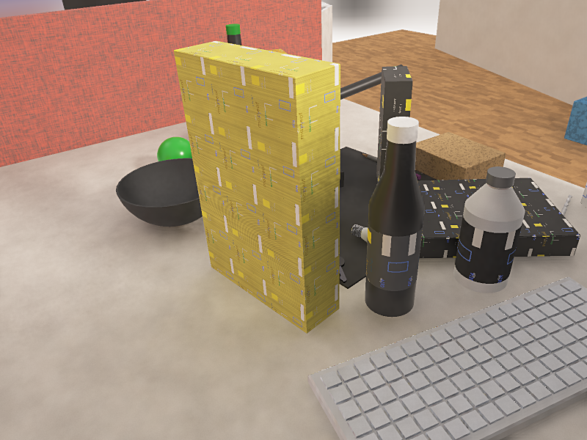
Please compute the straight-line distance between the bottle at (489, 234) and the bowl at (162, 191). No need to be exact. -> approximately 21 in
What's the depth of the bowl at (162, 191) in this frame? No need to be exact. -> approximately 32 in
Say how far the keyboard at (467, 373) is from the box at (456, 158). No need to be exact. -> approximately 18 in
how far between the spot at (394, 329) and the spot at (465, 348)
No need to be exact. -> approximately 3 in
